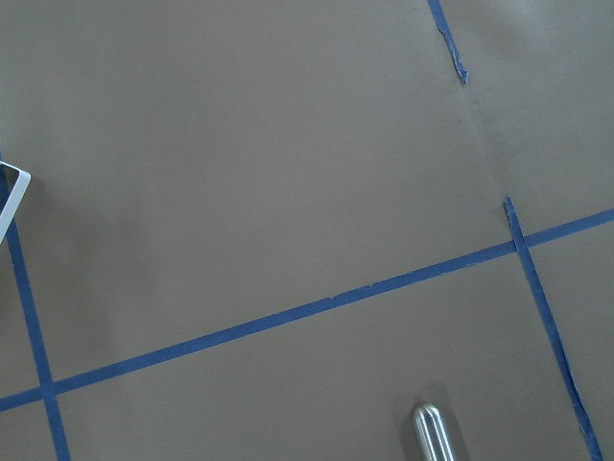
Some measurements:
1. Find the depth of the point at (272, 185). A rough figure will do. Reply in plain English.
The distance from the camera to the point at (272, 185) is 38 cm.
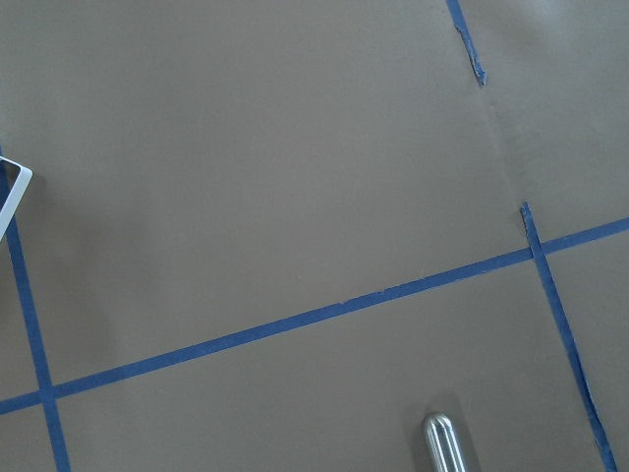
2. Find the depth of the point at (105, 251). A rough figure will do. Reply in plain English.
The distance from the camera to the point at (105, 251) is 36 cm.
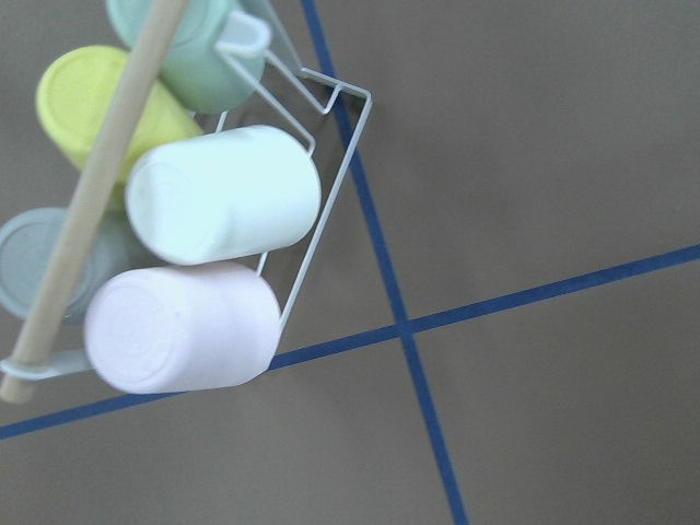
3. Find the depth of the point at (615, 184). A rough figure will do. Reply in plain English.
The distance from the camera to the point at (615, 184) is 36 cm.
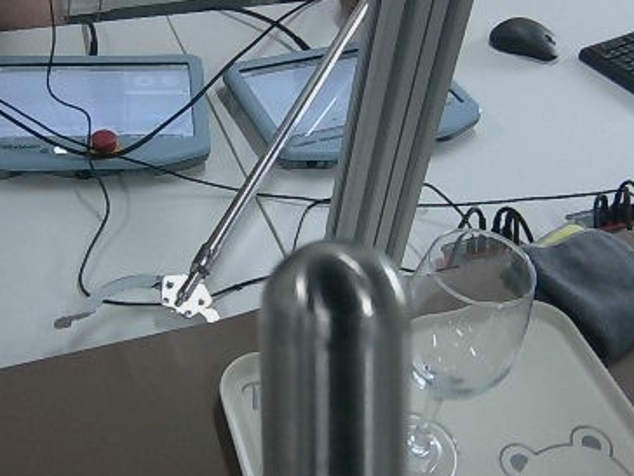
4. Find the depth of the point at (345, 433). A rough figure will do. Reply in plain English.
The distance from the camera to the point at (345, 433) is 11 cm.
